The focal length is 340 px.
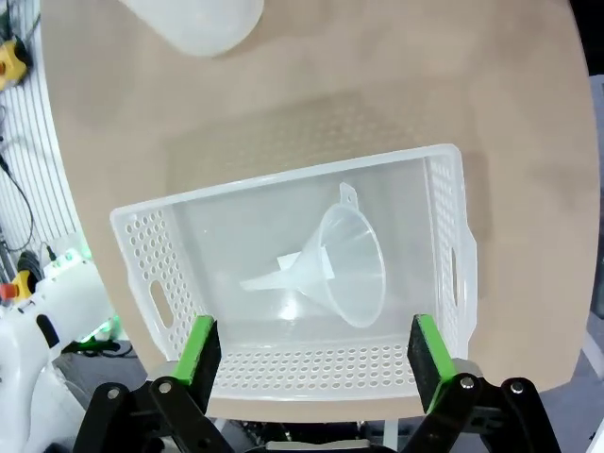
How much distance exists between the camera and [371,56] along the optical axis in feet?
0.85

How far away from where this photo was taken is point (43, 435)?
1608 mm

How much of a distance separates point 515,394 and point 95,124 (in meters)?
0.43

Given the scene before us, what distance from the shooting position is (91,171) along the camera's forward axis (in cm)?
35.1

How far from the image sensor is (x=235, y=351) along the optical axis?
0.38 metres

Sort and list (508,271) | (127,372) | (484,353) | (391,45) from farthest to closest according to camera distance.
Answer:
(127,372), (484,353), (508,271), (391,45)

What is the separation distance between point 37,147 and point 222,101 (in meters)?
0.52

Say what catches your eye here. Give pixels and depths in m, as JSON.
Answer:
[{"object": "funnel", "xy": [344, 269], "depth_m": 0.328}]

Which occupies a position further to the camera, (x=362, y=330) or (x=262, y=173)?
(x=362, y=330)

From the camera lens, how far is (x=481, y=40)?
0.23 metres

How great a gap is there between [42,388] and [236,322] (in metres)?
2.48

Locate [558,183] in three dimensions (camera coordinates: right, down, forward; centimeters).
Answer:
(23.9, -4.5, 25.7)

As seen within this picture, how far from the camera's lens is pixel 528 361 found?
1.057 ft

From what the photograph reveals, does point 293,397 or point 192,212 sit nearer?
point 293,397

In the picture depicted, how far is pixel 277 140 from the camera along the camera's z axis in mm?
299

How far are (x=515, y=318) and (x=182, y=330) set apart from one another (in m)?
0.36

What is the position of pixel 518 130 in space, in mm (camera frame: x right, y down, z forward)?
(189, -89, 251)

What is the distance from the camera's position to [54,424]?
67.86 inches
